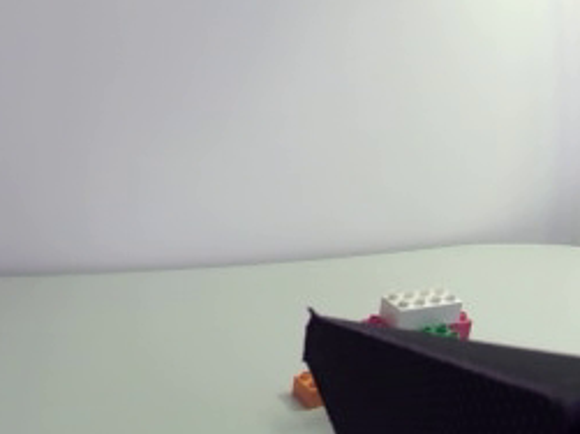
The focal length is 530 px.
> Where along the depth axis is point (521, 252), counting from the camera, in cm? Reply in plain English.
The depth of point (521, 252) is 96.0 cm.
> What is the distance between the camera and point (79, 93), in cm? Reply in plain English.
The camera is separated from point (79, 93) by 70.0 cm.
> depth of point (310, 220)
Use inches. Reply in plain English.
Point (310, 220) is at a depth of 35.0 in.
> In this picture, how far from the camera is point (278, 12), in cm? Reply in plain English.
Point (278, 12) appears at a camera distance of 79.0 cm.
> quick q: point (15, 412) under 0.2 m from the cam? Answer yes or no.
No
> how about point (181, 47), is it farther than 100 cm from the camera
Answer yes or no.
No
